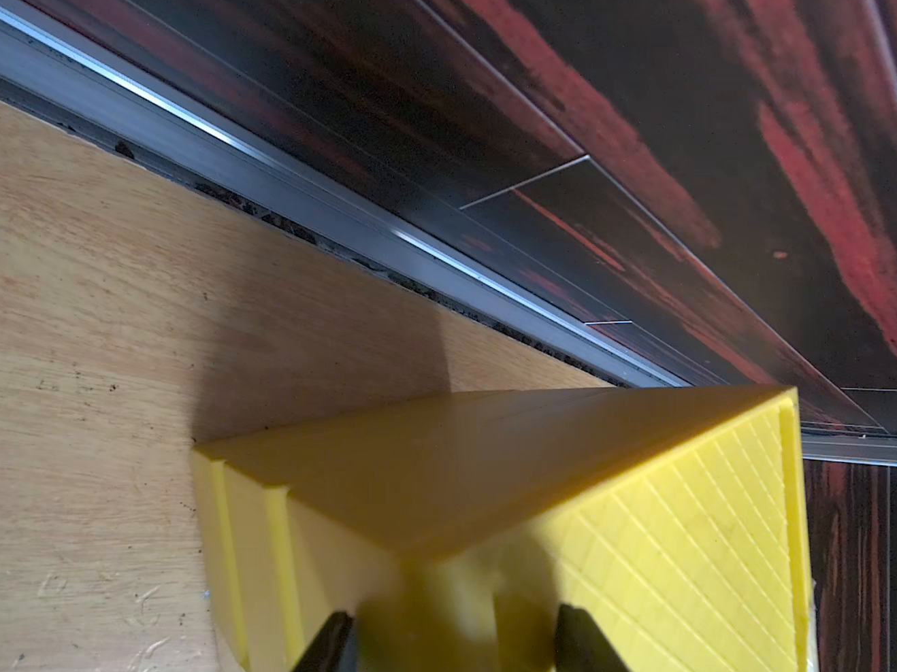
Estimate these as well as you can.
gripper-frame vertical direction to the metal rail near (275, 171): up
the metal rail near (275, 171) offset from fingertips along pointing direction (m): 0.266
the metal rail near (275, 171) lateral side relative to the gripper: left
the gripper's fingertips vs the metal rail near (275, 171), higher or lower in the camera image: lower
